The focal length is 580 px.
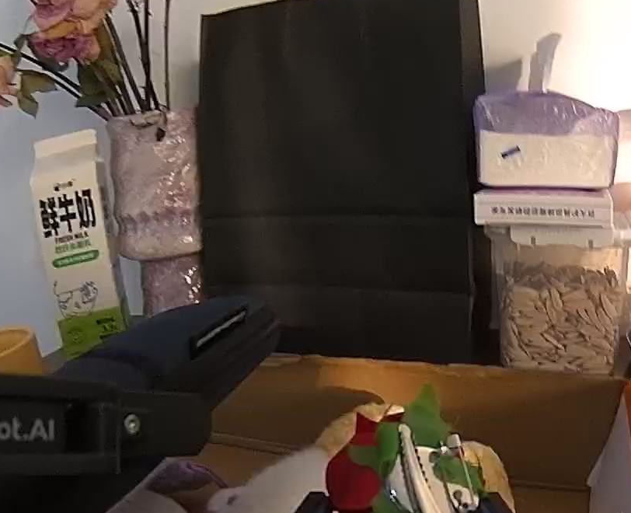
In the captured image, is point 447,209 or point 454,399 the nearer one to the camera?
point 454,399

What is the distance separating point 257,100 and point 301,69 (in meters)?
0.050

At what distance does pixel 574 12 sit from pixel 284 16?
10.34 inches

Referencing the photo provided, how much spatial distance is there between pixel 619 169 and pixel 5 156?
0.851 metres

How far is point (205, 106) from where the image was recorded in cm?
53.1

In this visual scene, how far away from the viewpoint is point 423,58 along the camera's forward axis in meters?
0.430

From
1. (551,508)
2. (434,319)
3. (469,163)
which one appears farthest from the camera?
(434,319)

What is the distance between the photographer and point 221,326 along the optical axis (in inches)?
8.15

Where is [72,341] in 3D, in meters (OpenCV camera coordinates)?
(-0.259, 0.079, 0.571)

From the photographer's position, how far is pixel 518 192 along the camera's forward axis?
15.47 inches

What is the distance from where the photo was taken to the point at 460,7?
404 millimetres

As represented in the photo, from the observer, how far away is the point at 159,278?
1.941 ft

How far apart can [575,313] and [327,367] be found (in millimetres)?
213

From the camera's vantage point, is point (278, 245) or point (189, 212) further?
point (189, 212)

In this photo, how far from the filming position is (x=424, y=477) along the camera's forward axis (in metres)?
0.120

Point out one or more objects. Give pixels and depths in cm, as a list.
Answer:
- seed jar [559,307]: 41.6 cm

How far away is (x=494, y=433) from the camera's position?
0.289 meters

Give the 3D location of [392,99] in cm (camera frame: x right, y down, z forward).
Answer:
(5.8, -12.7, 45.1)
